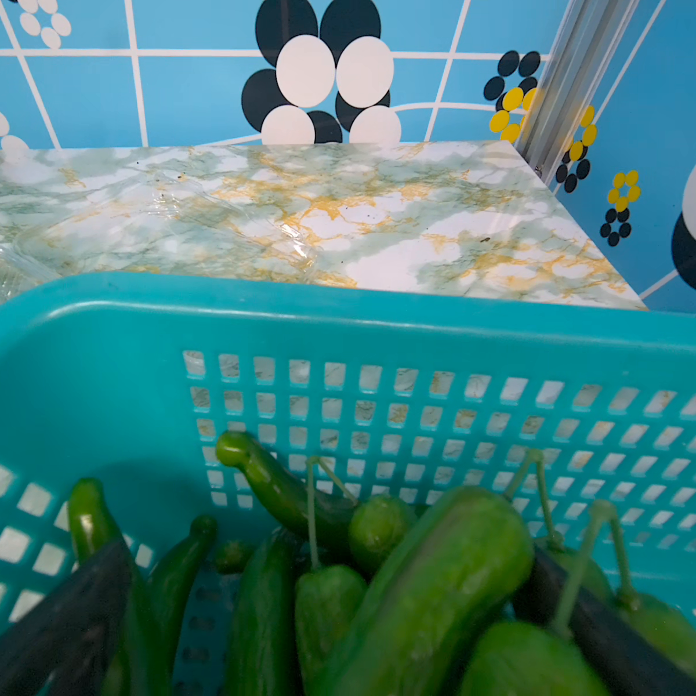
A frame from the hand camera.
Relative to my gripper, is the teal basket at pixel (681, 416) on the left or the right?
Right

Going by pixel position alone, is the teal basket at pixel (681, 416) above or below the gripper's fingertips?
Above

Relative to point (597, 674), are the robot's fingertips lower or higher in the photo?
Higher

